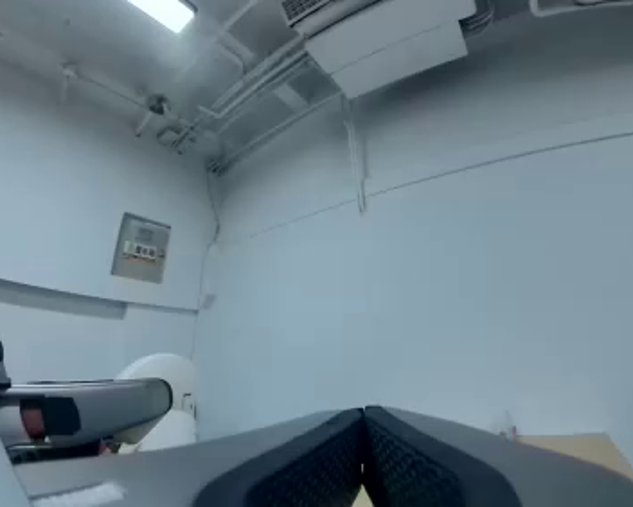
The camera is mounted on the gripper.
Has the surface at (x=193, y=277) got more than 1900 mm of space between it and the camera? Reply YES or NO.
YES
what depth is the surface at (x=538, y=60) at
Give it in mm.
1118 mm
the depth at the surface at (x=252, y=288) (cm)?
211.0 cm
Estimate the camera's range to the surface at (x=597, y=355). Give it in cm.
68.2 cm
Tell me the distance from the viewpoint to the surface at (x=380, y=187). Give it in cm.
158.7 cm
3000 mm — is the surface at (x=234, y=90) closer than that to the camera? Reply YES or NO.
YES
